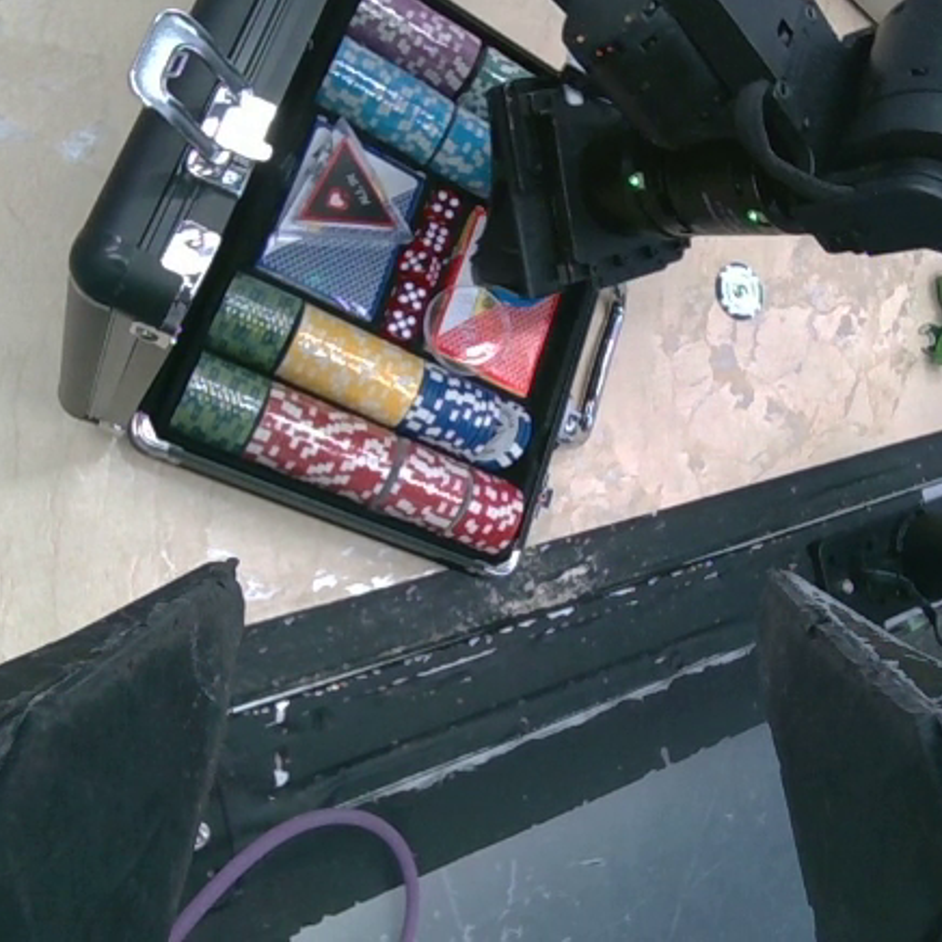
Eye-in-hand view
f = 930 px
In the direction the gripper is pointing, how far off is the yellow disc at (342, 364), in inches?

Around 9.7 inches forward.

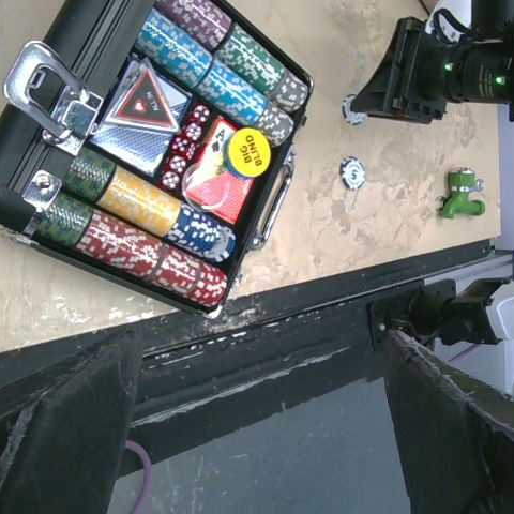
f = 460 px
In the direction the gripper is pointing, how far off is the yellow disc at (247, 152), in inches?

Around 12.7 inches forward.

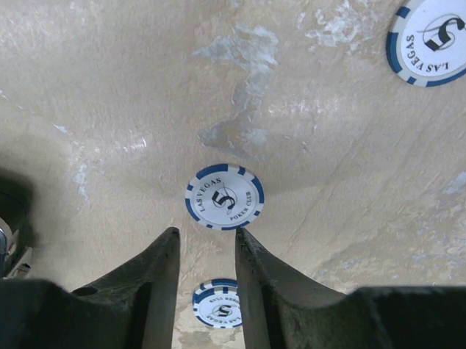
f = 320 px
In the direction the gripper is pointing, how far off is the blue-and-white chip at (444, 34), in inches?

Around 1.5 inches forward.

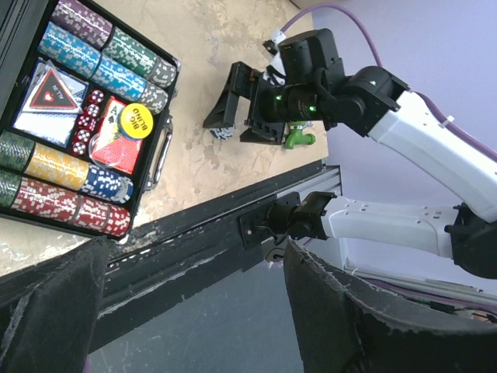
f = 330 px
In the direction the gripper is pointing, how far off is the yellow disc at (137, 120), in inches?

Around 12.1 inches forward.

